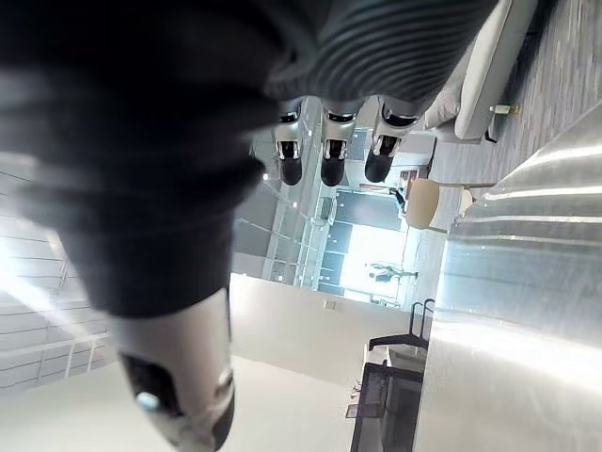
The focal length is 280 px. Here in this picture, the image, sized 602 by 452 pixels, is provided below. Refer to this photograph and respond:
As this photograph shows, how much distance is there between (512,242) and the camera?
26.4 centimetres

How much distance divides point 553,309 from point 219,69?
0.25 metres

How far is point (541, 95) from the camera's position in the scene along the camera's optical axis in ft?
4.45

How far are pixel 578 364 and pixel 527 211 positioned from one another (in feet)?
0.44

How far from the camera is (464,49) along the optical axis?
0.271 ft

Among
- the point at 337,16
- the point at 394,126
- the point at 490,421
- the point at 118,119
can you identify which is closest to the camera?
the point at 118,119

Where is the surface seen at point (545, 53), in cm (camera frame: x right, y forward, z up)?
(122.0, 134.6, 89.0)

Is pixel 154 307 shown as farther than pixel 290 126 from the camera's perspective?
No

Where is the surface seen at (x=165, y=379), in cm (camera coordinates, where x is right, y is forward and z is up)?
(-3.0, 6.7, -3.3)

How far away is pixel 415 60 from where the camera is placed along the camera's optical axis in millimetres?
81

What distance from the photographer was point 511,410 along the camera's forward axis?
8.58 inches

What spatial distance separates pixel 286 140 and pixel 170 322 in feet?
0.40

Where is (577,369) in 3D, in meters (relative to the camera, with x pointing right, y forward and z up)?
(0.161, 0.158, -0.075)

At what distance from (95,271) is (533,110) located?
1961mm

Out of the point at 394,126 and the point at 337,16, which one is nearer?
the point at 337,16

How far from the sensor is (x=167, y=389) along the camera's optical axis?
6.8cm

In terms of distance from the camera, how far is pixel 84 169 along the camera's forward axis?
0.05 m

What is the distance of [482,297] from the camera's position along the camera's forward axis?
1.033 feet

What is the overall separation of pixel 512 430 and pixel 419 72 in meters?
0.27

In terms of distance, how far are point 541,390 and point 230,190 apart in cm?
24.5

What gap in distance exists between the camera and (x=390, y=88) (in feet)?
0.30

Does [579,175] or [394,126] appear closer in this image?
[394,126]

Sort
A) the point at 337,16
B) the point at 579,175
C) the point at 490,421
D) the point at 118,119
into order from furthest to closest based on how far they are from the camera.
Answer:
the point at 490,421
the point at 579,175
the point at 337,16
the point at 118,119
